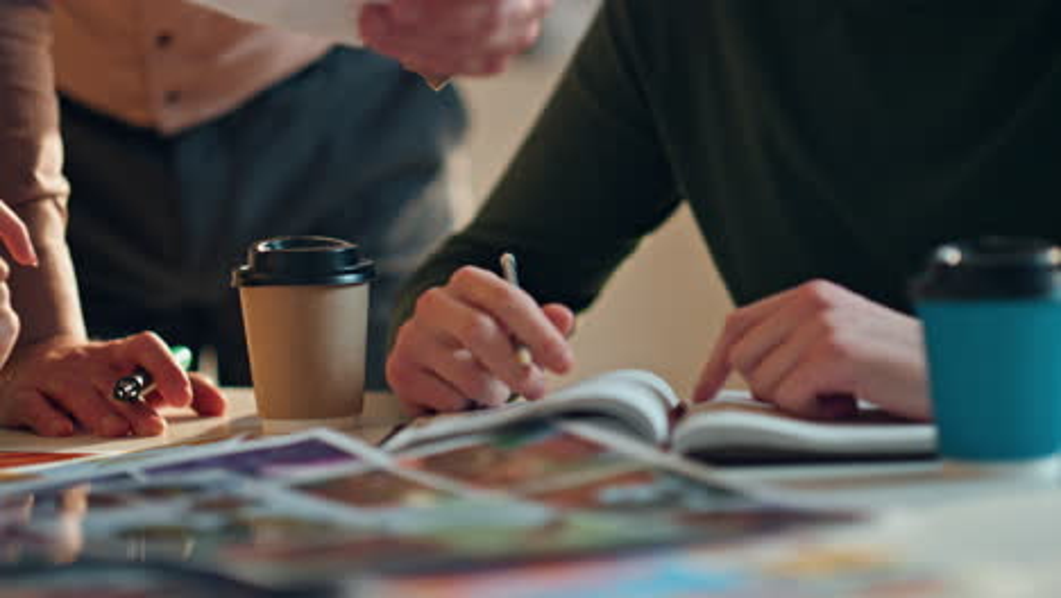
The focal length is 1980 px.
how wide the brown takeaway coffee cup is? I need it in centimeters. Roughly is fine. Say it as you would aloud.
Seven centimetres
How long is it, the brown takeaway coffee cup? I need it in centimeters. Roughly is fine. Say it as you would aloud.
Twelve centimetres
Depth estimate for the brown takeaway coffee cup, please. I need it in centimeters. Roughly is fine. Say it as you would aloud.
One hundred twenty-two centimetres
